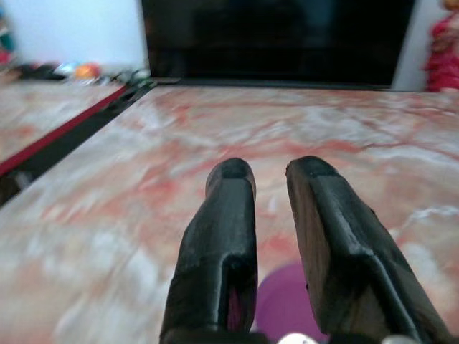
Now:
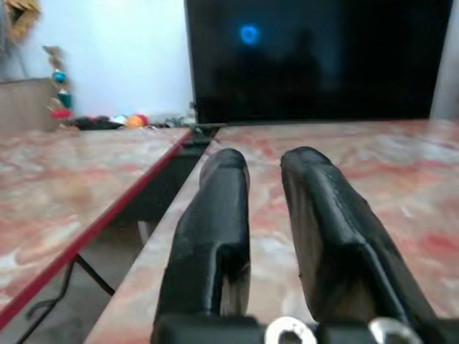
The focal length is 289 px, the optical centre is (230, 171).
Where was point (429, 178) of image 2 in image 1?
hidden
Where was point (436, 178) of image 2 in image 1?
hidden
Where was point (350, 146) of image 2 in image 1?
[270, 119]
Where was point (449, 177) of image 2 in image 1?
[342, 165]
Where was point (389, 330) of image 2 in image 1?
on the gripper
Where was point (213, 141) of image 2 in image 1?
[136, 102]
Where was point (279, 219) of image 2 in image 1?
[129, 208]
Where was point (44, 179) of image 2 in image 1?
out of view
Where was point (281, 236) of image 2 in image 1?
[116, 229]
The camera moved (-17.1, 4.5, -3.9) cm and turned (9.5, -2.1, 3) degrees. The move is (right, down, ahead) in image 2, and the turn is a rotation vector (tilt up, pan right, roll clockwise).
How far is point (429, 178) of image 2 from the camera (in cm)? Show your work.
In image 1: hidden, so can't triangulate
Depth by eye: about 47.0 cm
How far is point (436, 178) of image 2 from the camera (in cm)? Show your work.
In image 1: hidden, so can't triangulate
Depth by eye: about 46.6 cm
